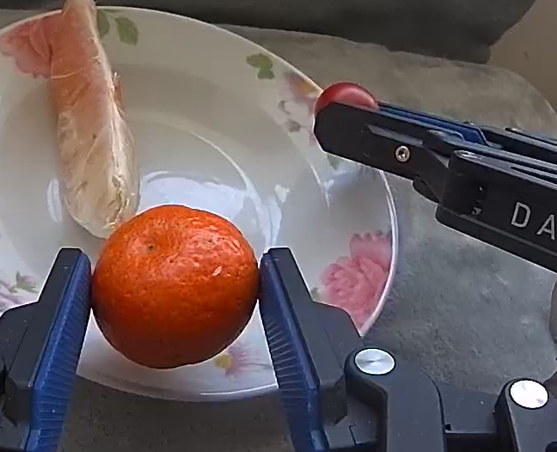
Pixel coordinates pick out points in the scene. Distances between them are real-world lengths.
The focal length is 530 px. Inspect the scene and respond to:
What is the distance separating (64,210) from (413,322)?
151 mm

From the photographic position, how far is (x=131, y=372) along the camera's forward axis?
13.3 centimetres

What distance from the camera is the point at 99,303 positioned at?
11.5cm

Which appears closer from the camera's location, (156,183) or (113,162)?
(113,162)

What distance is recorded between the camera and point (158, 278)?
0.364 ft

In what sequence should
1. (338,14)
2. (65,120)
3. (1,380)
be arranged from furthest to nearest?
(338,14) → (65,120) → (1,380)

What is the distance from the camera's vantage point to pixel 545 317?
10.46 inches

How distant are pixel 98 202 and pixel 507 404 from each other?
122 mm

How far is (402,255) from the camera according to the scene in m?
0.248

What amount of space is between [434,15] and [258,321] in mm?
322

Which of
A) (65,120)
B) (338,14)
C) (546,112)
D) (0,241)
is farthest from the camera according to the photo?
(546,112)

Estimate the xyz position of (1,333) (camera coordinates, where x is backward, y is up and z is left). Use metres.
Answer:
(-0.086, -0.022, 0.049)

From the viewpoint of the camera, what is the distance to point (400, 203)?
0.271 metres

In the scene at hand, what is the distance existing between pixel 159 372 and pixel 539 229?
4.01 inches

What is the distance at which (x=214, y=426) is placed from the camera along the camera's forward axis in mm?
164

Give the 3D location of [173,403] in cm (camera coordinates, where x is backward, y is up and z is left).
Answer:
(-16.2, -5.8, 3.1)

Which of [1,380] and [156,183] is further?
[156,183]

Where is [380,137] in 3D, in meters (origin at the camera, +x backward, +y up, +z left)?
(-0.167, 0.027, -0.033)

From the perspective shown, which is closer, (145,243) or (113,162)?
(145,243)

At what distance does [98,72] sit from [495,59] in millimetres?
452

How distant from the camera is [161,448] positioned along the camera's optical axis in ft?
0.498

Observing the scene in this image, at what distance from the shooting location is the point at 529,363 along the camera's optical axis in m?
0.240

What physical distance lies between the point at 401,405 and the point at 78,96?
6.22 inches
